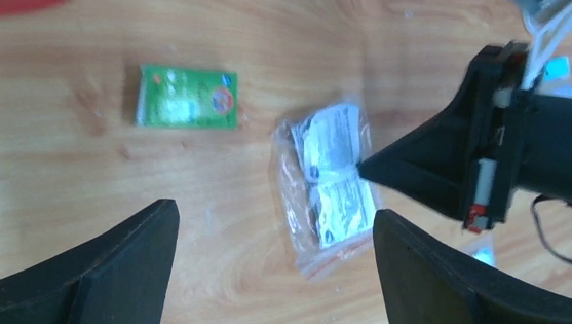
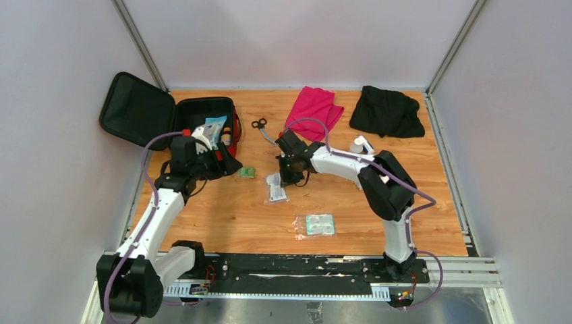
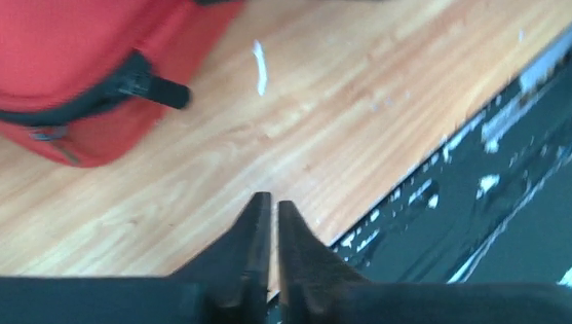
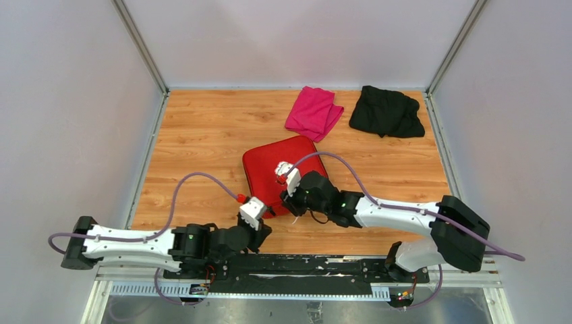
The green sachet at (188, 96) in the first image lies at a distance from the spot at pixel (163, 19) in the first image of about 5.1 centimeters.
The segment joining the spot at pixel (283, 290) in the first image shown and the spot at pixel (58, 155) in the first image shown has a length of 17.2 centimeters.
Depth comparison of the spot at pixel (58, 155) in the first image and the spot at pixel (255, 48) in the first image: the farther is the spot at pixel (255, 48) in the first image.
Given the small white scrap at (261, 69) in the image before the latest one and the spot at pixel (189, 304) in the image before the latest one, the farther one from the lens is the small white scrap at (261, 69) in the image before the latest one.
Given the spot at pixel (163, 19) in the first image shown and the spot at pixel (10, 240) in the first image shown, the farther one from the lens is the spot at pixel (163, 19) in the first image shown.
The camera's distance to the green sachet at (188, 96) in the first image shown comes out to 24.8 centimeters.
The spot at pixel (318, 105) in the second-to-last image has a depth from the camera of 27.9 centimeters.
